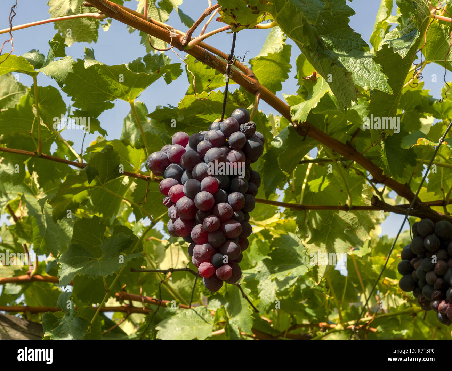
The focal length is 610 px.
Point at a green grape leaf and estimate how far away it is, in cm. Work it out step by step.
Location: (95, 263)
Opposite edges: (58, 271), (140, 253)
Apparent size = sqrt((140 - 58)**2 + (271 - 253)**2) = 84 px
Actual size ~ 12.0 cm
Depth = focal length * actual size / apparent size = 610 * 12.0 / 84 = 87.1 cm
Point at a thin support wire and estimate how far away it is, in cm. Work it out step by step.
Location: (228, 69)
Opposite edges: (222, 120), (234, 32)
Apparent size = sqrt((234 - 222)**2 + (120 - 32)**2) = 89 px
Actual size ~ 10.1 cm
Depth = focal length * actual size / apparent size = 610 * 10.1 / 89 = 69.2 cm
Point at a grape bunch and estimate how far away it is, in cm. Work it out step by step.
Location: (212, 194)
Opposite edges: (211, 290), (214, 122)
Apparent size = sqrt((214 - 211)**2 + (290 - 122)**2) = 168 px
Actual size ~ 18.6 cm
Depth = focal length * actual size / apparent size = 610 * 18.6 / 168 = 67.5 cm
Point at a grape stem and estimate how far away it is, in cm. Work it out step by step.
Location: (37, 117)
Opposite edges: (34, 75), (39, 156)
Apparent size = sqrt((39 - 34)**2 + (156 - 75)**2) = 81 px
Actual size ~ 12.2 cm
Depth = focal length * actual size / apparent size = 610 * 12.2 / 81 = 91.9 cm
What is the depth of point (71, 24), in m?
1.07
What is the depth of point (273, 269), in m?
1.05
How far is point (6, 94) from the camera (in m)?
1.07
